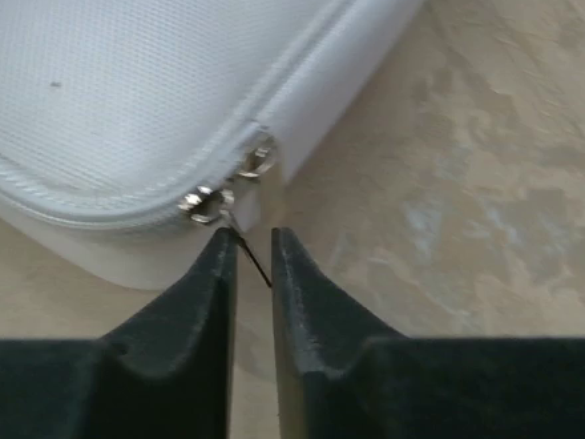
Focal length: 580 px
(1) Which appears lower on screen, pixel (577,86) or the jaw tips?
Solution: the jaw tips
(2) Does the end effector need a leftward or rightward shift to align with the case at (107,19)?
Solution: left
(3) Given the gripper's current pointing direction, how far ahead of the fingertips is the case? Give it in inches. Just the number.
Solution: 1.5
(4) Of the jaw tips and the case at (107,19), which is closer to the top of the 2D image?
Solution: the case at (107,19)
